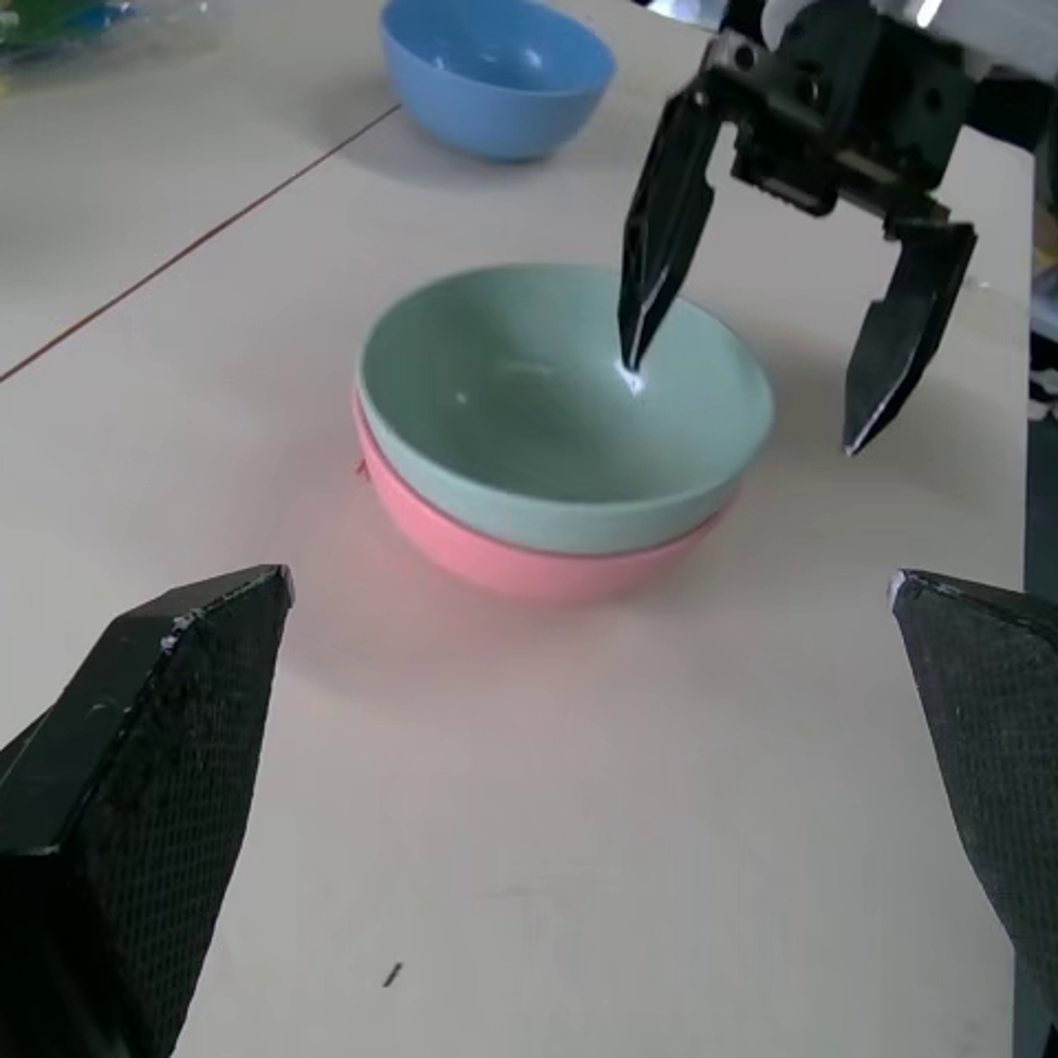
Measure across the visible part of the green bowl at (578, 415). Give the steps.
True size ~ 12.4 cm
Edges: (375, 328), (738, 484)
Apparent size = sqrt((738 - 375)**2 + (484 - 328)**2) = 395 px
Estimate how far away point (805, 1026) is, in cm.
21.8
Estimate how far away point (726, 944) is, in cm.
22.8
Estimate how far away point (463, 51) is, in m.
0.490
